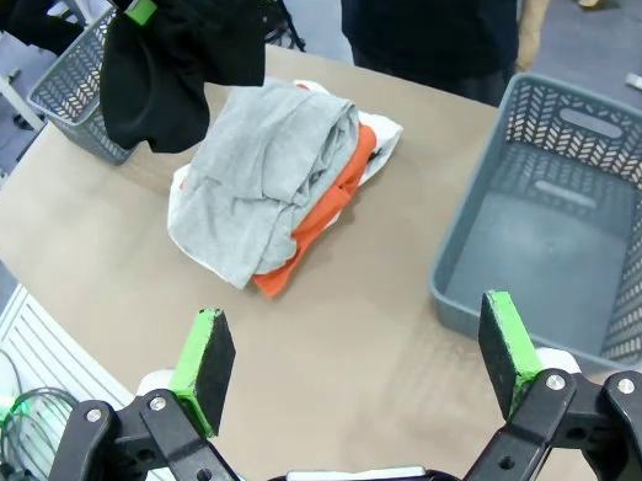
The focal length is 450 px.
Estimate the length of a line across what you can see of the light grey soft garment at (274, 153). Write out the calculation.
Physical size ≈ 23.8 cm
Edges: (210, 265), (309, 93)
Size in the image = sqrt((309 - 210)^2 + (265 - 93)^2) = 198 px
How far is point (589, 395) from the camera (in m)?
0.091
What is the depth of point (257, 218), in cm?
49.2
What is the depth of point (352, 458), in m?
0.431
